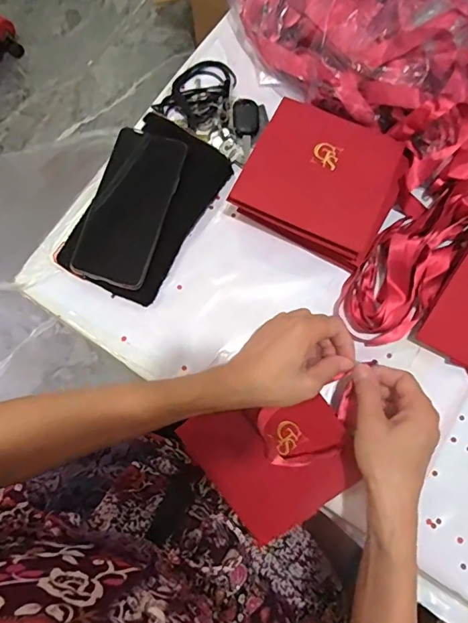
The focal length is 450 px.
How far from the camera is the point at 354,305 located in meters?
0.46

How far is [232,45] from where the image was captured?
544 mm

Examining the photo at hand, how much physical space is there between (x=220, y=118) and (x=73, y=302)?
26.0 centimetres

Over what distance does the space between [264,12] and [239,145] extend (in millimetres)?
154

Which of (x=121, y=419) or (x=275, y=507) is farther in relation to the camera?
(x=275, y=507)

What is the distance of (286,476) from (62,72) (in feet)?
5.17

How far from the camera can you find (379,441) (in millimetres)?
360

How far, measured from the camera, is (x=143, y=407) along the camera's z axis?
354 mm

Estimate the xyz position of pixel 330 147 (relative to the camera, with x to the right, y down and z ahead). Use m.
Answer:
(0.100, -0.169, 0.462)

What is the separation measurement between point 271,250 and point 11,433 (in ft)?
0.99

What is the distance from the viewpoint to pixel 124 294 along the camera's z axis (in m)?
0.46

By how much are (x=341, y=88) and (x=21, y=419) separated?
0.43 m

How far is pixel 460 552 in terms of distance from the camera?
411 mm

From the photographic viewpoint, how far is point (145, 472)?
47.5 cm

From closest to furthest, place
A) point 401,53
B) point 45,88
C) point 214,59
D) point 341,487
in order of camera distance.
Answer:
1. point 341,487
2. point 401,53
3. point 214,59
4. point 45,88

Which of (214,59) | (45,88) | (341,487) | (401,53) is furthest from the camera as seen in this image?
(45,88)

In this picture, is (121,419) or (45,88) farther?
(45,88)

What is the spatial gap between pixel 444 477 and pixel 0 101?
1.67 metres

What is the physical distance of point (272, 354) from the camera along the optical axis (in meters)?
0.37

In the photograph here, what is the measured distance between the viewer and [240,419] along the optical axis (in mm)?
421

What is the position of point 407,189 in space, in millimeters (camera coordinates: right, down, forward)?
(180, -127, 464)

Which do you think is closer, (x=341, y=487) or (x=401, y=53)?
(x=341, y=487)

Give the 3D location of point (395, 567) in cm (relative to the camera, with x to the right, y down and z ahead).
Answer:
(11.8, 18.6, 32.6)
